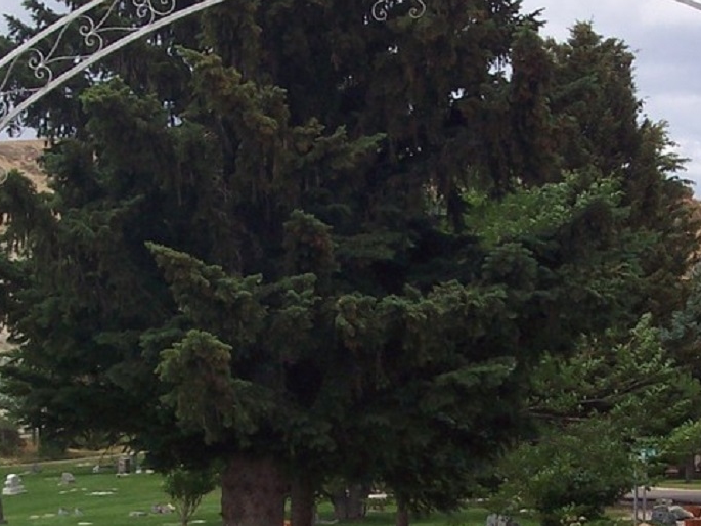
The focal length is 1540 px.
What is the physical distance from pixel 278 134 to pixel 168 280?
1640mm

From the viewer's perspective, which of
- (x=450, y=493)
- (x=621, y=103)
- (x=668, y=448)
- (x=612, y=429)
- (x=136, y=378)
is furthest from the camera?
(x=621, y=103)

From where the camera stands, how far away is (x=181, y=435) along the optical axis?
1416 centimetres

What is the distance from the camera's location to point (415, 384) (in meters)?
13.6

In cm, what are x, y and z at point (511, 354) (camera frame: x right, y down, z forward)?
(147, 84, 1415)

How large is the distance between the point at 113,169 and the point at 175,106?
1.38 meters

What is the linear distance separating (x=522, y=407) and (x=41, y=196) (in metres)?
5.20

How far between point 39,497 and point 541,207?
110ft

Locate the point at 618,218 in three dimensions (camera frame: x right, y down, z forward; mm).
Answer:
(2450, -406, 14041)

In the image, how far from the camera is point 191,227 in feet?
45.8

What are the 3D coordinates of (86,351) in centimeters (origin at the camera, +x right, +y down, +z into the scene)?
(-234, 78, 1380)

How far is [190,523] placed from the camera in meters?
37.4

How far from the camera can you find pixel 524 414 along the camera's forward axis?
49.9 ft

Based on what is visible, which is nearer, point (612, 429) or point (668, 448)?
point (612, 429)

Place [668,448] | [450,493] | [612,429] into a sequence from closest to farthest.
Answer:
[450,493], [612,429], [668,448]

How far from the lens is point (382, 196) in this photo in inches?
567

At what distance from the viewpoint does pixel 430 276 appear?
1433 cm

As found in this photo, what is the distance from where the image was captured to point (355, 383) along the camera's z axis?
44.6 feet

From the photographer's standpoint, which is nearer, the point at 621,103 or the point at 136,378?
the point at 136,378

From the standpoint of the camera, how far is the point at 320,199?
14.1m

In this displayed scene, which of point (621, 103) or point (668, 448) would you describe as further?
point (621, 103)

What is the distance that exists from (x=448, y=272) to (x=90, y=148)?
3.43m

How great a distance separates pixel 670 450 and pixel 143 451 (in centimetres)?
1459
